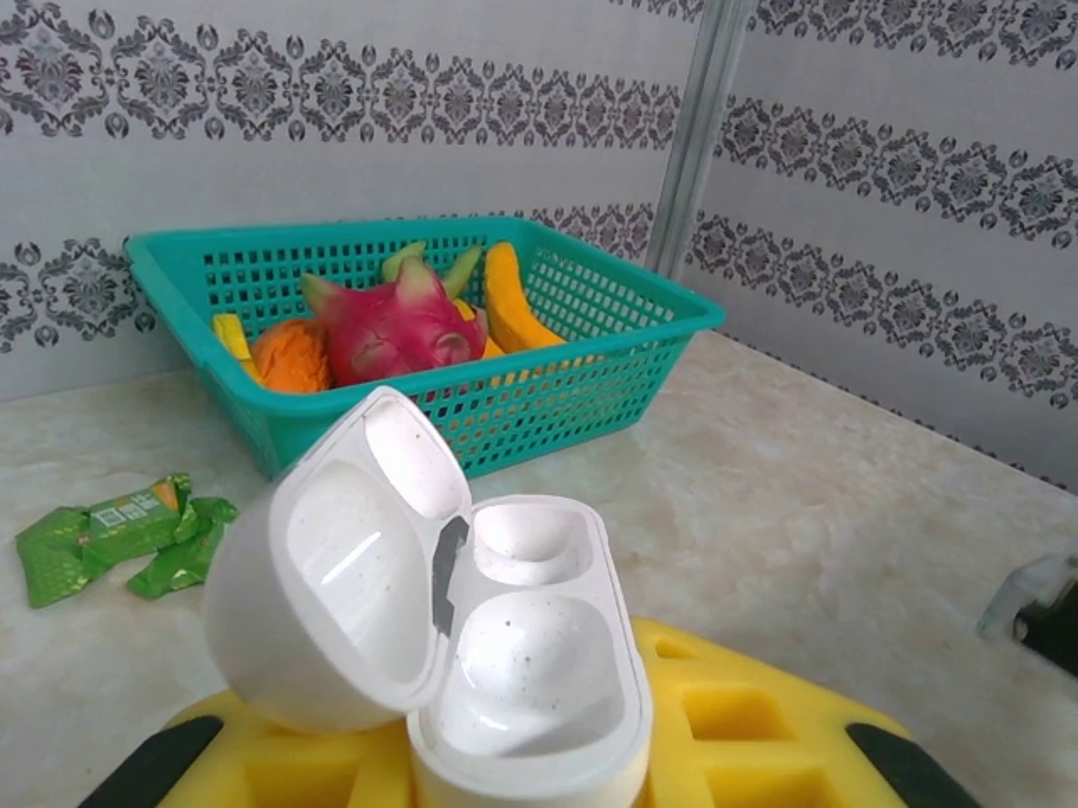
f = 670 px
Tell me which of the teal basket near <514, 408> and the lid near <339, 559> sits nearer to the lens.
Answer: The lid
gripper aperture needed for the lid near <339, 559>?
Answer: Approx. 23 mm
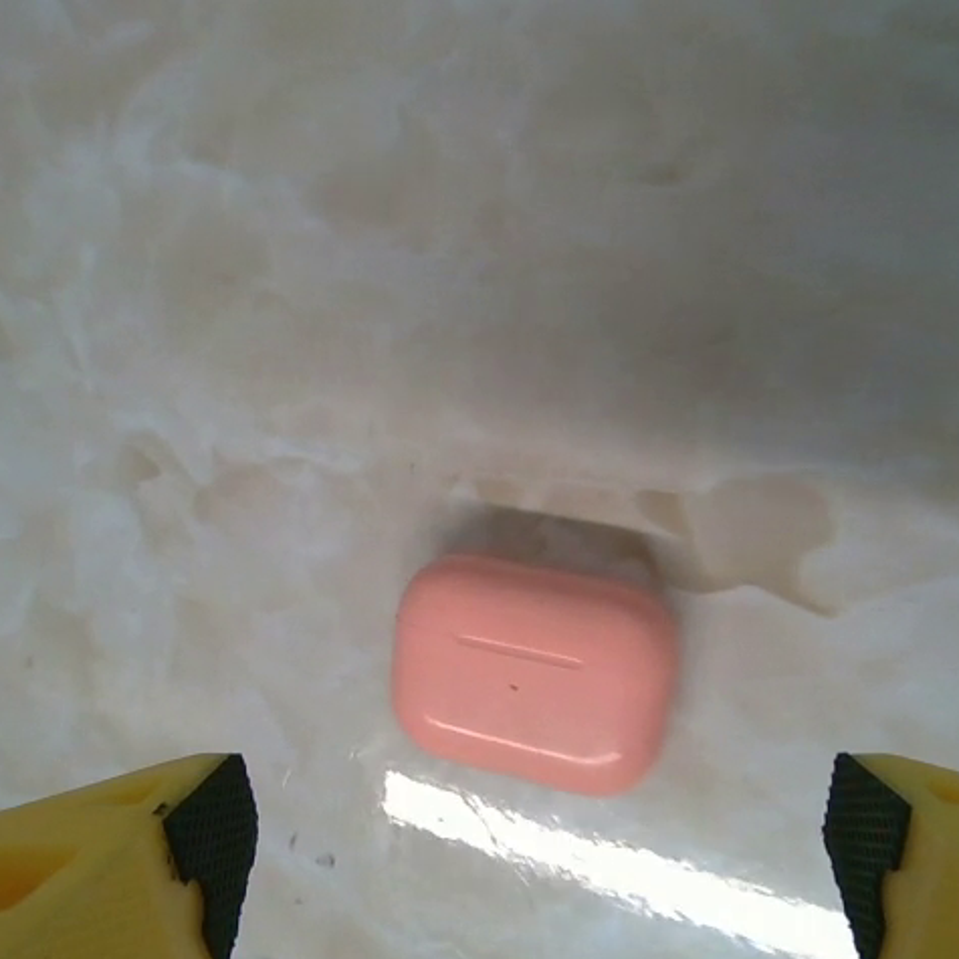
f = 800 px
gripper aperture needed for the salmon-pink charging case near <534, 675>?
Answer: Approx. 58 mm
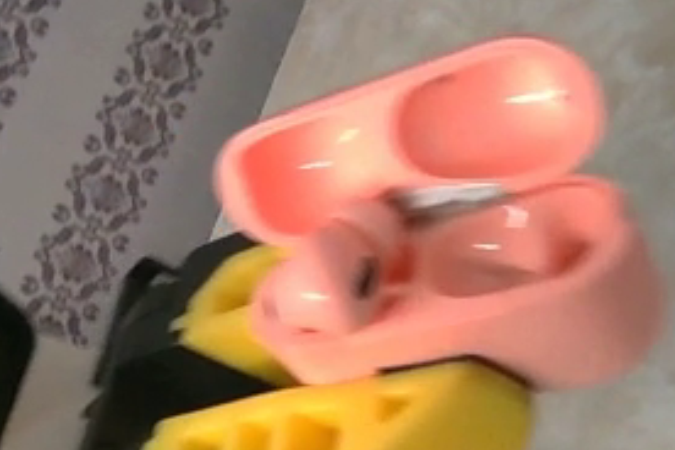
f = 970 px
gripper aperture needed for the pink charging case near <534, 282>?
Answer: Approx. 57 mm
